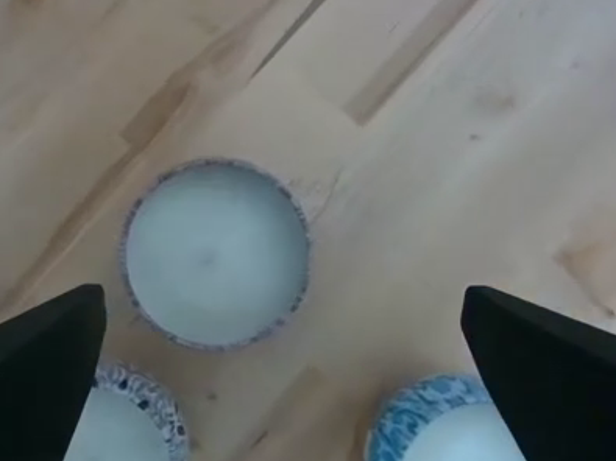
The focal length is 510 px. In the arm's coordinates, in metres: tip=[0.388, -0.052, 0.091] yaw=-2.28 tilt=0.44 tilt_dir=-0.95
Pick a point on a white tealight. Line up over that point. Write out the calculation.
White tealight: at (463, 460)
Going straight down, the gripper lands at: (255, 290)
Error right in the picture: about 0.066 m
Error up in the picture: about -0.055 m
Picture right, in the arm's axes = (cos(yaw), sin(yaw)) = (cos(-2.28), sin(-2.28)) = (-0.651, -0.759)
Picture up, in the arm's axes = (-sin(yaw), cos(yaw)) = (0.759, -0.651)
Move = error right * picture right + error up * picture up = 0.066 * (-0.651, -0.759) + (-0.055) * (0.759, -0.651) = (-0.085, -0.014) m
Goal = tip + move = (0.388, -0.052) + (-0.085, -0.014) = (0.303, -0.066) m
Distance to move = sqrt((-0.085)^2 + (-0.014)^2) = 0.086 m
Lined up before moving (within 0.02 m)? 0.086 >= 0.02, so no
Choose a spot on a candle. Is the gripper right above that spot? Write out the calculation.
Candle: at (217, 242)
Going straight down, the gripper lands at: (255, 290)
Error right in the picture: about -0.012 m
Error up in the picture: about 0.014 m
Picture right, in the arm's axes = (cos(yaw), sin(yaw)) = (cos(-2.28), sin(-2.28)) = (-0.651, -0.759)
Picture up, in the arm's axes = (-sin(yaw), cos(yaw)) = (0.759, -0.651)
Move = error right * picture right + error up * picture up = -0.012 * (-0.651, -0.759) + 0.014 * (0.759, -0.651) = (0.018, 0.000) m
Goal = tip + move = (0.388, -0.052) + (0.018, 0.000) = (0.406, -0.052) m
Distance to move = sqrt(0.018^2 + 0.000^2) = 0.018 m
Lined up (within 0.02 m)? 0.018 < 0.02, so yes
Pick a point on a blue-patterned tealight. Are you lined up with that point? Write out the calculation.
Blue-patterned tealight: at (128, 452)
Going straight down, the gripper lands at: (255, 290)
Error right in the picture: about -0.039 m
Error up in the picture: about -0.049 m
Picture right, in the arm's axes = (cos(yaw), sin(yaw)) = (cos(-2.28), sin(-2.28)) = (-0.651, -0.759)
Picture up, in the arm's axes = (-sin(yaw), cos(yaw)) = (0.759, -0.651)
Move = error right * picture right + error up * picture up = -0.039 * (-0.651, -0.759) + (-0.049) * (0.759, -0.651) = (-0.012, 0.061) m
Goal = tip + move = (0.388, -0.052) + (-0.012, 0.061) = (0.376, 0.009) m
Distance to move = sqrt((-0.012)^2 + 0.061^2) = 0.062 m
Lined up (within 0.02 m)? 0.062 >= 0.02, so no
